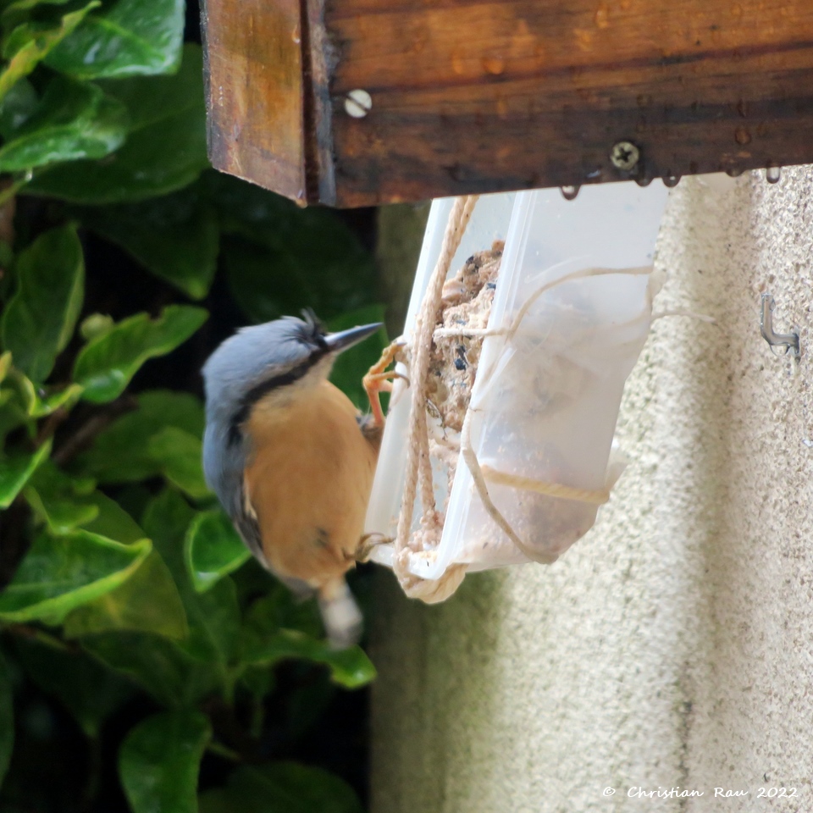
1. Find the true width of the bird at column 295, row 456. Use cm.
5.1
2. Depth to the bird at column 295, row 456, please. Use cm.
44.5
